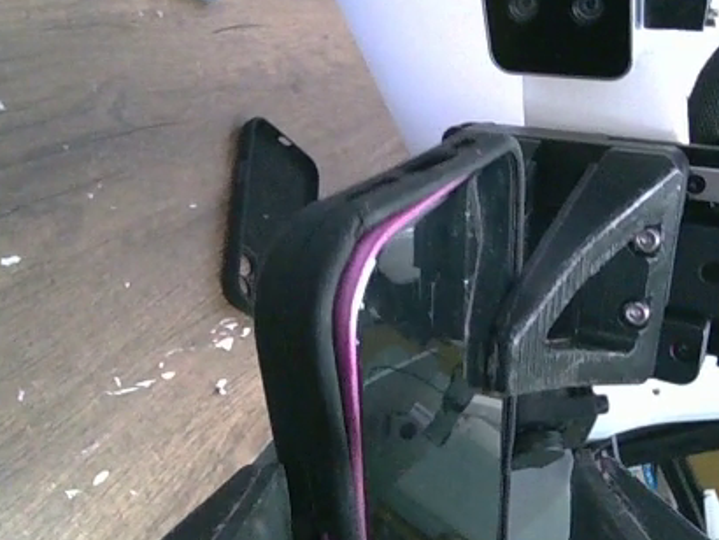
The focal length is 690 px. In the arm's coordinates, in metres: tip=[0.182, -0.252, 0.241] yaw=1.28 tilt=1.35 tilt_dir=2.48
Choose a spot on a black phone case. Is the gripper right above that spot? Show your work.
Black phone case: pixel (304, 265)
Where the gripper would land: (382, 511)
Offset right in the picture ≈ -0.034 m
Offset up in the picture ≈ 0.017 m
Picture right, in the arm's axes = (cos(yaw), sin(yaw)) = (cos(1.28), sin(1.28)) = (0.287, 0.958)
Picture up, in the arm's axes = (-sin(yaw), cos(yaw)) = (-0.958, 0.287)
Move = offset right × picture right + offset up × picture up = -0.034 × (0.287, 0.958) + 0.017 × (-0.958, 0.287) = (-0.026, -0.028) m
New position = tip + move = (0.182, -0.252) + (-0.026, -0.028) = (0.156, -0.280) m
Distance to move = √((-0.026)² + (-0.028)²) = 0.038 m
Lined up (within 0.02 m)? 0.038 ≥ 0.02, so no
